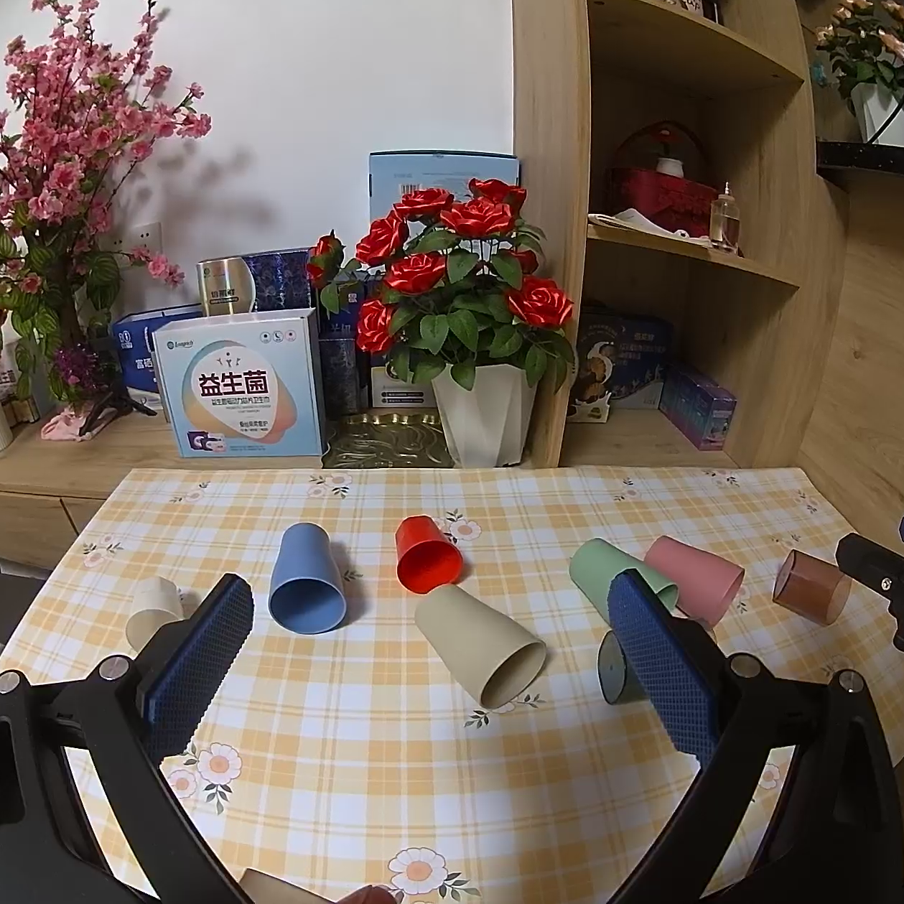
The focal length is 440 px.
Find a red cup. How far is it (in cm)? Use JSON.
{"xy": [429, 558], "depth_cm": 45.8}
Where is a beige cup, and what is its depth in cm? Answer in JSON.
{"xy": [488, 653], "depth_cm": 29.8}
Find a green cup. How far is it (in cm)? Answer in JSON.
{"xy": [596, 561], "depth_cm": 40.0}
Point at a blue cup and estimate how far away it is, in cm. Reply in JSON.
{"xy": [305, 600], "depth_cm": 40.4}
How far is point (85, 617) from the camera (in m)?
0.354
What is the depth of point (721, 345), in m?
0.730
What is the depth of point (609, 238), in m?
0.474
